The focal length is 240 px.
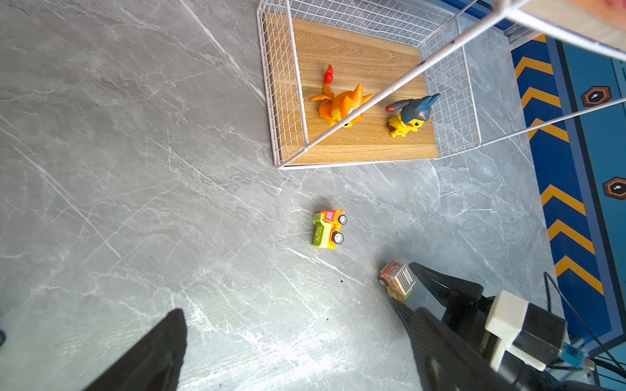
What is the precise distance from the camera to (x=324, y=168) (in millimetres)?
332

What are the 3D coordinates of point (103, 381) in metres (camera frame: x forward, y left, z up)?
(0.061, 0.053, -0.044)

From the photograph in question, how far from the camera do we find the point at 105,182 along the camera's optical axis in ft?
0.708

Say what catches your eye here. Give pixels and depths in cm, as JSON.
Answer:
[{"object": "grey striped roof", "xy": [396, 281], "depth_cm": 32.5}]

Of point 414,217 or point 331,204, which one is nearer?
point 331,204

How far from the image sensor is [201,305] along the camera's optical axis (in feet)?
0.801

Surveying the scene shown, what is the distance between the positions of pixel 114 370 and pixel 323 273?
262mm

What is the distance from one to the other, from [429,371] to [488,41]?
75.6 cm

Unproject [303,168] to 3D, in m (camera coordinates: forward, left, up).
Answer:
(0.313, 0.013, 0.033)

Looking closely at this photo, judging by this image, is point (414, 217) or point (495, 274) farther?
point (495, 274)

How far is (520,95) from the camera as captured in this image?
0.696m

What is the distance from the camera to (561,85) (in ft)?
2.048

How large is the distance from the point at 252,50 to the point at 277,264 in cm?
25.0

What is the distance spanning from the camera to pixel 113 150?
0.723 ft

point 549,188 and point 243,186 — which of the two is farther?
point 549,188

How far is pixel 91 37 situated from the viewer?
22.0 centimetres

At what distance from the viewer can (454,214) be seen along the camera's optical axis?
45.2 cm

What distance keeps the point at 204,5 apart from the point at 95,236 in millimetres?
263
